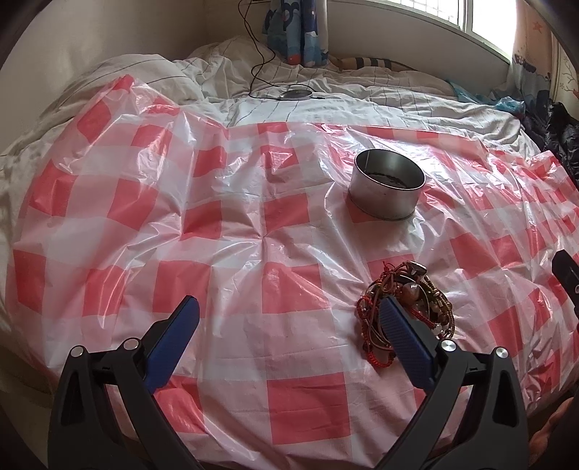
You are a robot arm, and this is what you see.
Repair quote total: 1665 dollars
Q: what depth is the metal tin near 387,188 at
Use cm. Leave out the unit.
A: 23.0
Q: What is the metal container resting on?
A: The metal container is on the red-and-white checked plastic sheet.
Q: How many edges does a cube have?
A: 12 edges
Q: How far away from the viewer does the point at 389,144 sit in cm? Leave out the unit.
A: 37.8
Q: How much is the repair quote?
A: 1665 dollars
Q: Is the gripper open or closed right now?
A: It's open
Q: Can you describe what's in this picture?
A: A robot gripper with black fingers is over a red-and-white checked plastic sheet that has a metal tin and a tangled bundle of beaded jewelry on it, with rumpled pale fabric behind.
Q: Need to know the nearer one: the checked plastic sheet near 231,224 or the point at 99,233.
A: point at 99,233
